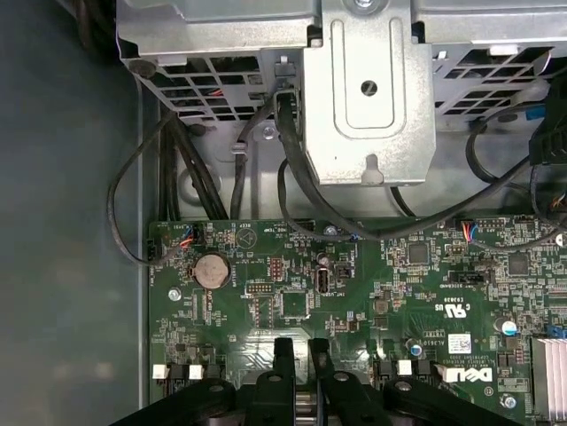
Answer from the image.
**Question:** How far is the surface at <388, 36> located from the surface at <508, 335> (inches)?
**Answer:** Approximately 6.9 in.

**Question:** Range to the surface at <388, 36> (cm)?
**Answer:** Looks like 13.1 cm.

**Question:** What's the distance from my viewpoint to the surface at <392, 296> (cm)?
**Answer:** Maybe 20.7 cm.

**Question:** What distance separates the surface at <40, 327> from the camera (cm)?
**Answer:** The camera is 12.6 cm from the surface at <40, 327>.

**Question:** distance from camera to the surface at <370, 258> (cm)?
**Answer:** Somewhere near 20.9 cm.

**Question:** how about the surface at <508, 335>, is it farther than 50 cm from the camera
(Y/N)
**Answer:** N

